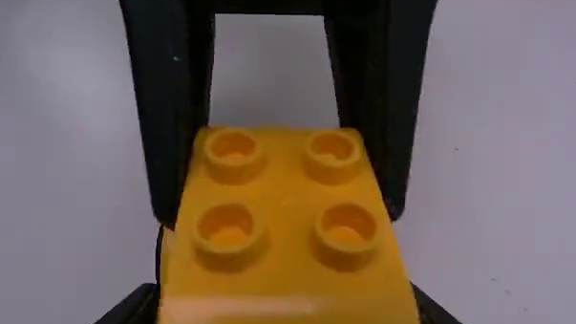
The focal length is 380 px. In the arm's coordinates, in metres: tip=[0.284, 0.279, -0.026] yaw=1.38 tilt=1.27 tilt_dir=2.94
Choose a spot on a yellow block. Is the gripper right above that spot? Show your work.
Yellow block: pixel (287, 294)
Going straight down, the gripper lands at: (279, 303)
Error right in the image ≈ 0.000 m
Error up in the image ≈ -0.021 m (measured in the arm's xy plane; from this camera angle, the point appears above the landing spot)
Image right, in the arm's axes = (cos(yaw), sin(yaw)) = (cos(1.38), sin(1.38)) = (0.190, 0.982)
Image up, in the arm's axes = (-sin(yaw), cos(yaw)) = (-0.982, 0.190)
Move = error right × image right + error up × image up = 0.000 × (0.190, 0.982) + (-0.021) × (-0.982, 0.190) = (0.021, -0.004) m
Goal = tip + move = (0.284, 0.279) + (0.021, -0.004) = (0.305, 0.275) m
Distance to move = √(0.021² + (-0.004)²) = 0.021 m
Lined up (within 0.02 m)? 0.021 ≥ 0.02, so no
